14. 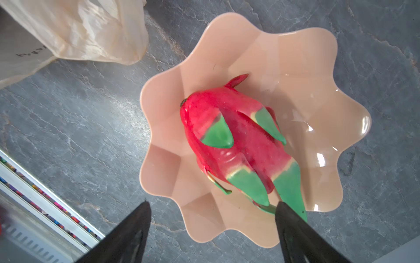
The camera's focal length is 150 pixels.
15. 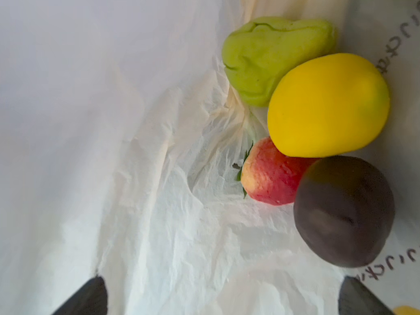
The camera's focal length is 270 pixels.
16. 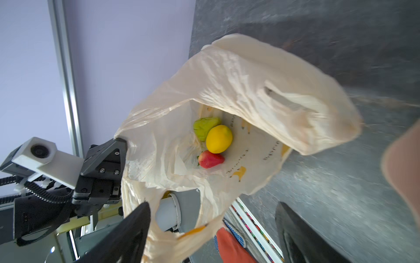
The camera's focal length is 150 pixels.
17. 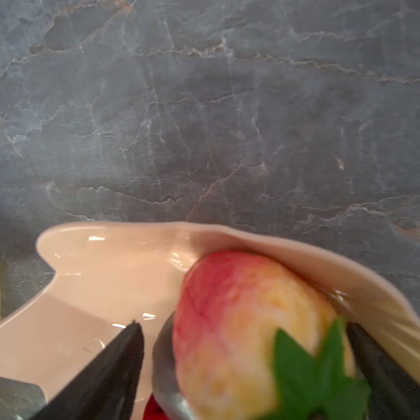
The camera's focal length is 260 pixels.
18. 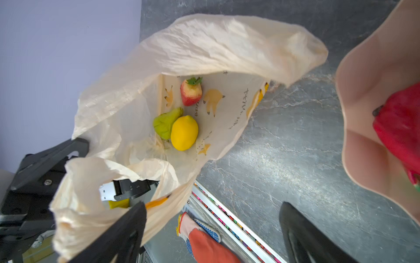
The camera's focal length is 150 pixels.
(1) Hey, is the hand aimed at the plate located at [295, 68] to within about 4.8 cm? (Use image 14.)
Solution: No
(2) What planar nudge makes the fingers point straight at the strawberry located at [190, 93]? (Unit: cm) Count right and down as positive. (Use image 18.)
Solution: -4.3, -0.3
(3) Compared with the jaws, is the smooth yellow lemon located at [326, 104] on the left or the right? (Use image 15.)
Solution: right
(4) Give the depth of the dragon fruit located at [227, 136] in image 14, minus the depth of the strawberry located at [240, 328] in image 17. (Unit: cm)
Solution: 3.5
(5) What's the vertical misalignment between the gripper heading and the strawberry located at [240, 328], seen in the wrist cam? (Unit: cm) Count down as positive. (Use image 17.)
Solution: -1.8
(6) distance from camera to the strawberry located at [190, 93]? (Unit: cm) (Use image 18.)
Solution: 32.5
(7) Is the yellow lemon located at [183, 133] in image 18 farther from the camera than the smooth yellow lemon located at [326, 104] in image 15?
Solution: Yes
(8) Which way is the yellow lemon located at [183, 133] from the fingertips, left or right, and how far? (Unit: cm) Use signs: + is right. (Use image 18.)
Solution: -6.0
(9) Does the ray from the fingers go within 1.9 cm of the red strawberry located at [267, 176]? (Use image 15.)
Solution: No
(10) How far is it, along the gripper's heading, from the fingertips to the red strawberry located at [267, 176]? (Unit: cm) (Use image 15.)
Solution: 9.9
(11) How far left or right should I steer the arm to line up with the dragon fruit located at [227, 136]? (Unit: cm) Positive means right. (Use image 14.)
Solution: 1.3
